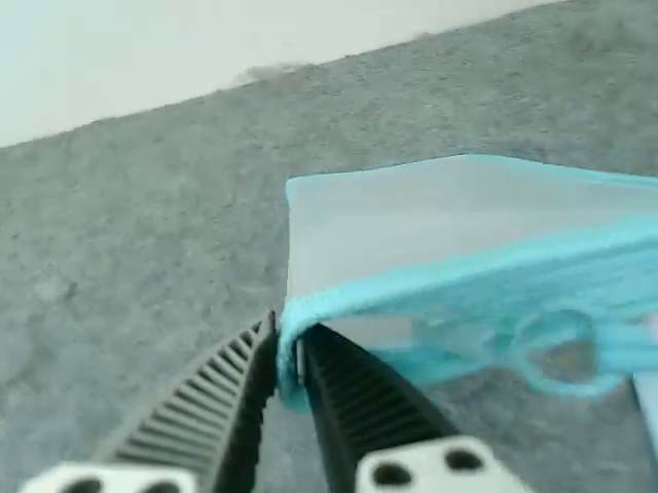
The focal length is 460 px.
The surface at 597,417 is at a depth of 19 centimetres.
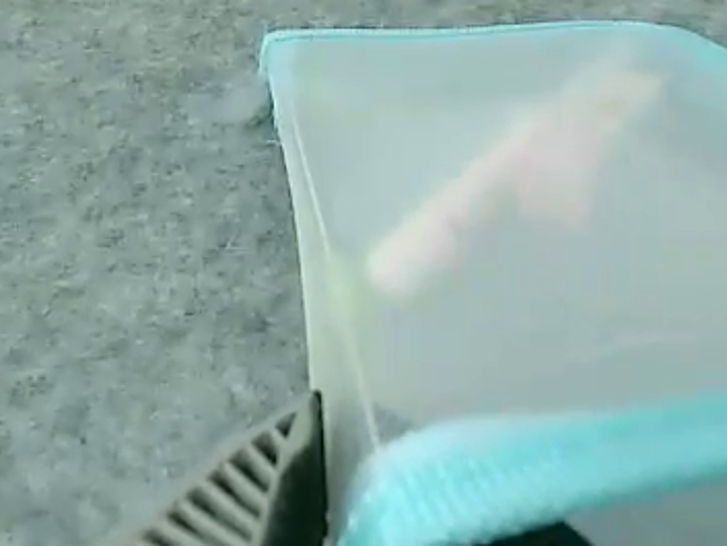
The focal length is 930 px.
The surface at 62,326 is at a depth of 22 centimetres.
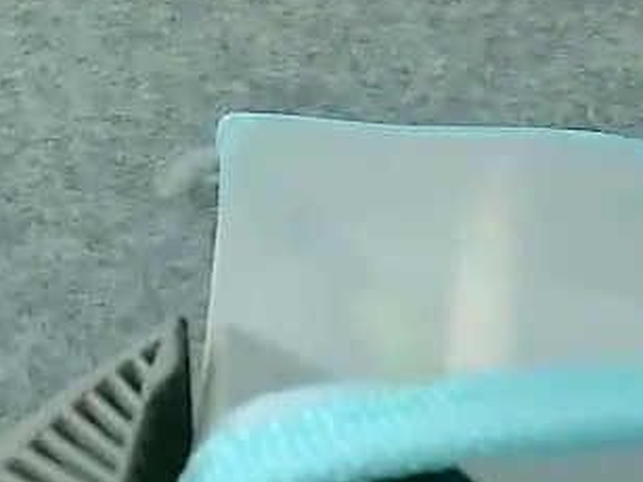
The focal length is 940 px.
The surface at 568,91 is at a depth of 28 centimetres.
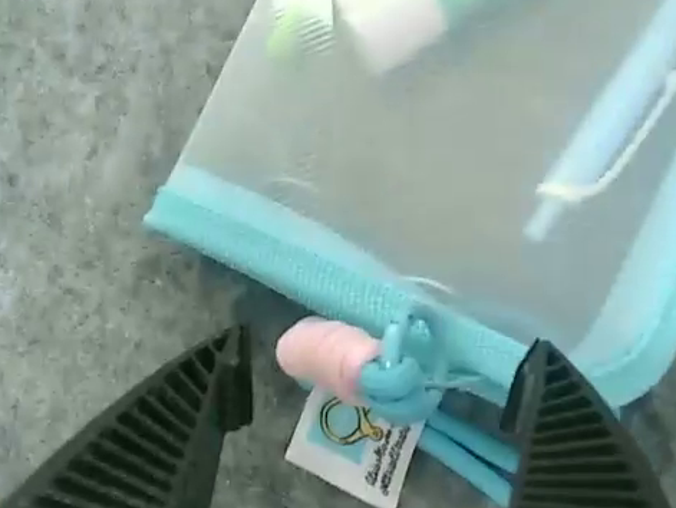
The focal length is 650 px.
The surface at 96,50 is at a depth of 20 centimetres.
